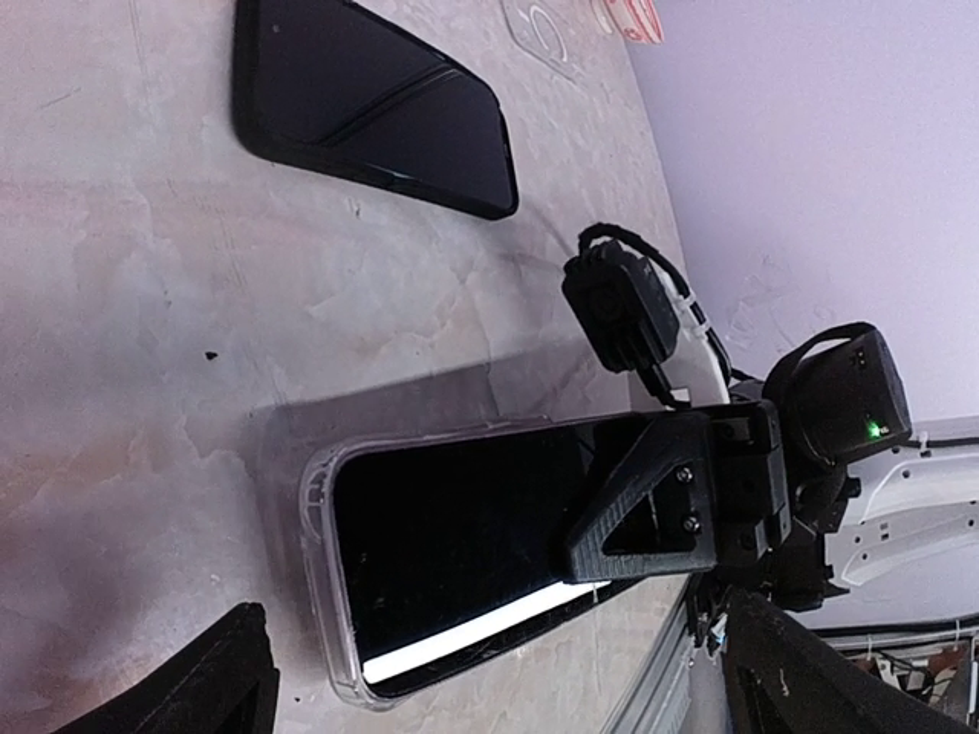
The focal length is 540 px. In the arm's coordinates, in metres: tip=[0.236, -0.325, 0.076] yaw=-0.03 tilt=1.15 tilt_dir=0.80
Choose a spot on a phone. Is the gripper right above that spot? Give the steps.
Phone: pixel (341, 95)
Spot straight below the gripper: (333, 608)
Error right in the picture ≈ -0.008 m
Error up in the picture ≈ 0.156 m
Picture right, in the arm's axes = (cos(yaw), sin(yaw)) = (cos(-0.03), sin(-0.03)) = (1.000, -0.030)
Picture up, in the arm's axes = (-sin(yaw), cos(yaw)) = (0.030, 1.000)
Move = error right × picture right + error up × picture up = -0.008 × (1.000, -0.030) + 0.156 × (0.030, 1.000) = (-0.003, 0.156) m
New position = tip + move = (0.236, -0.325) + (-0.003, 0.156) = (0.233, -0.169) m
Length of the move = √((-0.003)² + 0.156²) = 0.156 m
Lined up (within 0.02 m)? 0.156 ≥ 0.02, so no
